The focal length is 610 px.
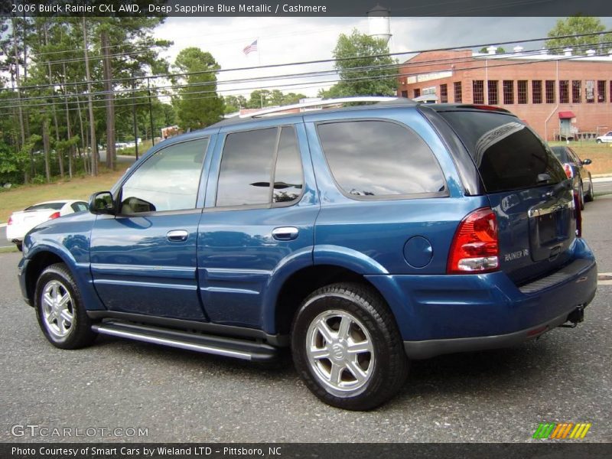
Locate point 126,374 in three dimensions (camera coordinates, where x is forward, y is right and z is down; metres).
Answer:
(4.72, -1.40, 1.13)

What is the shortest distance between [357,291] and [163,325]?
1.88 m

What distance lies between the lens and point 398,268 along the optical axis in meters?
3.47

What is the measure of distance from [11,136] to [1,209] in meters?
21.7

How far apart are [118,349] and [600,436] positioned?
13.0ft

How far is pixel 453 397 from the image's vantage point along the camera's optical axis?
3861mm

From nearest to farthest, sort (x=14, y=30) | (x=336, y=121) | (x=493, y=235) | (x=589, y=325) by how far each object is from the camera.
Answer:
(x=493, y=235), (x=336, y=121), (x=589, y=325), (x=14, y=30)

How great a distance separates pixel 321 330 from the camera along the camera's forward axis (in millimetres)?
3816

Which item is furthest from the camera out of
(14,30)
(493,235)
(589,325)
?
(14,30)

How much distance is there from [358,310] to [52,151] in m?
58.9

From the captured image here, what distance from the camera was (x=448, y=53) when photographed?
5481 cm

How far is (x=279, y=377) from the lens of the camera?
4.47 metres

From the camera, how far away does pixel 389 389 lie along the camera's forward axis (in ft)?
11.8

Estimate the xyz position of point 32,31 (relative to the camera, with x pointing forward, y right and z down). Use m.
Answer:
(56.34, -25.42, -18.38)

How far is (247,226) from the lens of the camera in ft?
13.4

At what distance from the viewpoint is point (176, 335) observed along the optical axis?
4633mm

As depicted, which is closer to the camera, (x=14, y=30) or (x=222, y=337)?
(x=222, y=337)

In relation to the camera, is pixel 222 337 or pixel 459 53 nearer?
pixel 222 337

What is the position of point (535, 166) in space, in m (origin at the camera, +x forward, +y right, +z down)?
(4.00, 1.51, -0.42)

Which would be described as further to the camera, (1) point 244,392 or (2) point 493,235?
(1) point 244,392

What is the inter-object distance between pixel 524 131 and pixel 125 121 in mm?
64824

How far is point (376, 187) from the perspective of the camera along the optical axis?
146 inches

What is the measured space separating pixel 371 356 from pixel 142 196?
239cm
